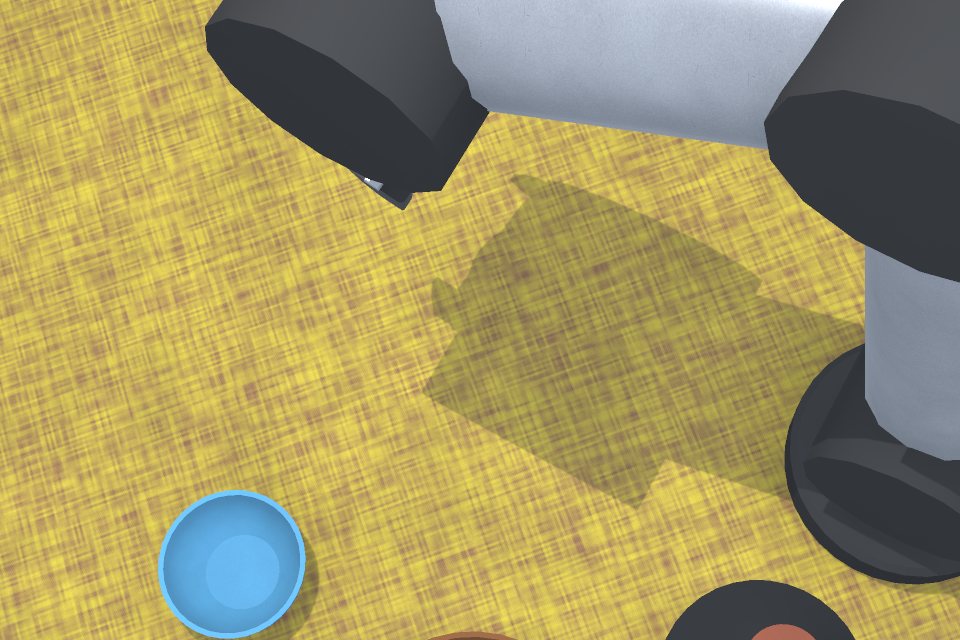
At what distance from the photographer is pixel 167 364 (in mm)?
960

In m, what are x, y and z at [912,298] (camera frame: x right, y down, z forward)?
(0.165, -0.008, 0.594)

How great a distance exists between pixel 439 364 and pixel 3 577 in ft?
0.946

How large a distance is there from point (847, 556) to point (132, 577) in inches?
16.32

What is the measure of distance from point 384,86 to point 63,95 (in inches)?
21.60

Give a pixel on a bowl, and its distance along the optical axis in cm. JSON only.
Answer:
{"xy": [231, 564], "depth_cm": 91.3}

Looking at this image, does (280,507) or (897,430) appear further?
(280,507)

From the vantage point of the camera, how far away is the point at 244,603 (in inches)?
35.64

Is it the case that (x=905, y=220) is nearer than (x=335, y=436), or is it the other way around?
(x=905, y=220)

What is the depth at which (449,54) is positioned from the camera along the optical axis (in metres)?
0.550

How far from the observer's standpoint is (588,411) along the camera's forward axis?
3.059ft

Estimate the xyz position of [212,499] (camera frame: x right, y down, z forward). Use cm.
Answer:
(-15.4, 10.3, 89.6)

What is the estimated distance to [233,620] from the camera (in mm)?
896

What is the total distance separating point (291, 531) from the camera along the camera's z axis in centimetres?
89.5

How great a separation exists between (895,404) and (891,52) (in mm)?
298

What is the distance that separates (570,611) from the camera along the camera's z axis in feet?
2.938

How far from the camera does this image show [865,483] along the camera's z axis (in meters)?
0.774

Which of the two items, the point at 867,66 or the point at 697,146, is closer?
the point at 867,66
